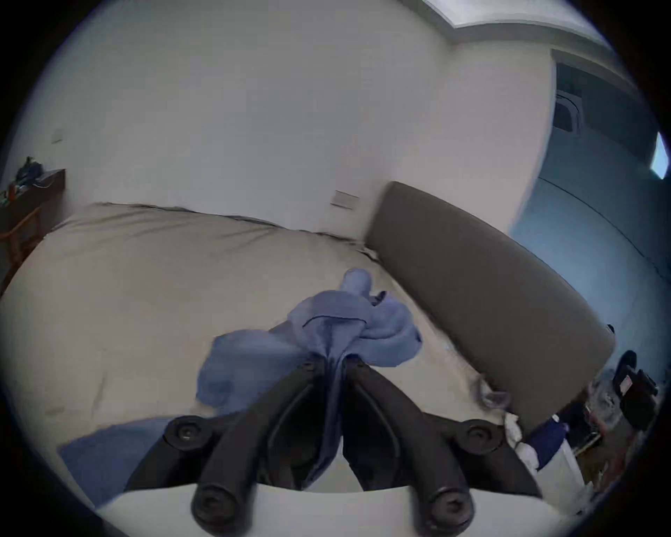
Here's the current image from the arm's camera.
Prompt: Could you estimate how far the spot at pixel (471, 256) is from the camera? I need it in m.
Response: approximately 0.688 m

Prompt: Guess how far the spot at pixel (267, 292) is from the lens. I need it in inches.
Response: approximately 25.4 in

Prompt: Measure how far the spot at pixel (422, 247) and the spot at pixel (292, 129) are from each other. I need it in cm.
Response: approximately 91.2 cm

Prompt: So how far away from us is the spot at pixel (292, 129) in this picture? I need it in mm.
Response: approximately 861 mm

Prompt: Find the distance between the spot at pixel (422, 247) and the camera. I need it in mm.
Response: approximately 927 mm

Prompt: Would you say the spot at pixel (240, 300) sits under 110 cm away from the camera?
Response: yes

